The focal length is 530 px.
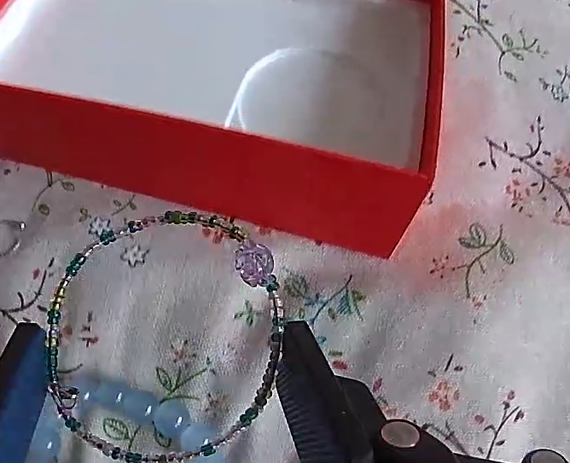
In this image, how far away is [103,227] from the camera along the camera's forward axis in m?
0.190

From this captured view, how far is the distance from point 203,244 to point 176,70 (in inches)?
2.58

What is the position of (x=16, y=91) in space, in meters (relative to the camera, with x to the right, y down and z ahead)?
(-0.088, -0.047, 0.154)

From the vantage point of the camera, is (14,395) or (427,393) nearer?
(14,395)

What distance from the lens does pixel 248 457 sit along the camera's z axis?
164mm

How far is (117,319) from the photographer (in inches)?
7.03

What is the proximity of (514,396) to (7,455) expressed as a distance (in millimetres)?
161

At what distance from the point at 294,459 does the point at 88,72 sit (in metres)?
0.158

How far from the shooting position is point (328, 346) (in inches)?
6.95

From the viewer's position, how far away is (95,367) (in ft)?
0.565

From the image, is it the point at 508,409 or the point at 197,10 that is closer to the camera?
the point at 508,409

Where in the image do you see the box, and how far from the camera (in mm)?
(182, 162), 168 mm

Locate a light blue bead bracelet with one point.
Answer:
[172,423]

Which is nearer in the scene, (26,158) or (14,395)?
(14,395)

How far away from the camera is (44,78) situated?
180mm

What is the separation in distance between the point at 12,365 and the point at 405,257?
0.469 ft

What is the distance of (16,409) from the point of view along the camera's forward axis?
8.0 centimetres

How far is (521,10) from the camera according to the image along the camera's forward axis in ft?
0.793

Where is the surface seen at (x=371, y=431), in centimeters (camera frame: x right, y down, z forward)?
(1.5, 3.3, 8.2)
